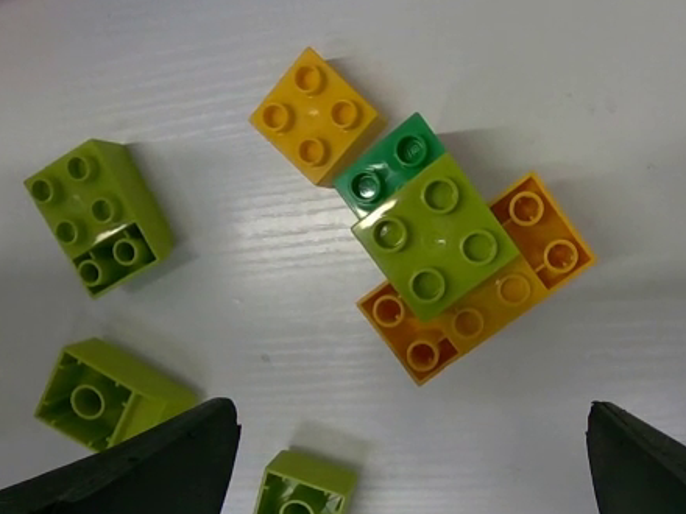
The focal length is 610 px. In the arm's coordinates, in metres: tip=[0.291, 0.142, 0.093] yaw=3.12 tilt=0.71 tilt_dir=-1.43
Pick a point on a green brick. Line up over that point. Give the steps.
Green brick: at (95, 201)
Where the gripper would land: (429, 381)
Error right in the image ≈ -0.121 m
Error up in the image ≈ 0.054 m
Image right, in the arm's axes = (cos(yaw), sin(yaw)) = (cos(3.12), sin(3.12)) = (-1.000, 0.022)
Image up, in the arm's axes = (-sin(yaw), cos(yaw)) = (-0.022, -1.000)
Move = error right × image right + error up × image up = -0.121 × (-1.000, 0.022) + 0.054 × (-0.022, -1.000) = (0.120, -0.057) m
Target = tip + move = (0.291, 0.142) + (0.120, -0.057) = (0.411, 0.085) m
Length of the move = √(0.120² + (-0.057)²) = 0.133 m
Lined up before the move (within 0.02 m)? 0.133 ≥ 0.02, so no
